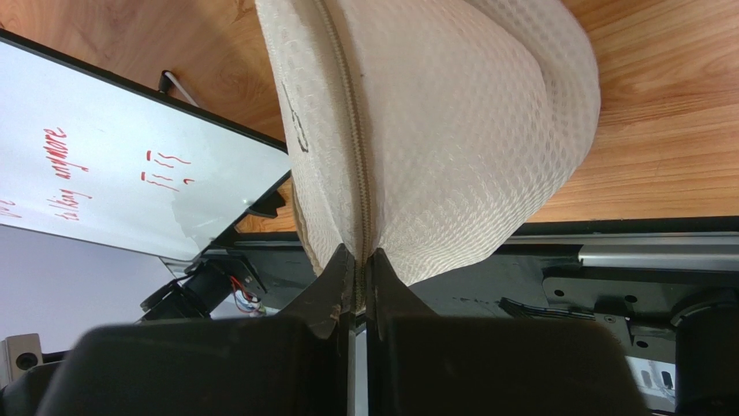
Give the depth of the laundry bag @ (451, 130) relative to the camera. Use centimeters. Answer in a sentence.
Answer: Looking through the camera, the laundry bag @ (451, 130) is about 14 cm away.
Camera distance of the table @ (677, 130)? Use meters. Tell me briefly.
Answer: The table @ (677, 130) appears at a camera distance of 0.17 m.
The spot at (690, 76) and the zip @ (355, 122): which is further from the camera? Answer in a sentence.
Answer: Between the spot at (690, 76) and the zip @ (355, 122), the greater distance from the camera belongs to the spot at (690, 76).
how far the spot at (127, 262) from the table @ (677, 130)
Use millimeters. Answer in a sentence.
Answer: The distance of the spot at (127, 262) from the table @ (677, 130) is about 883 mm.
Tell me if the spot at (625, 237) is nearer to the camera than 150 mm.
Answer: No
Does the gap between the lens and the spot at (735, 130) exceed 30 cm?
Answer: No
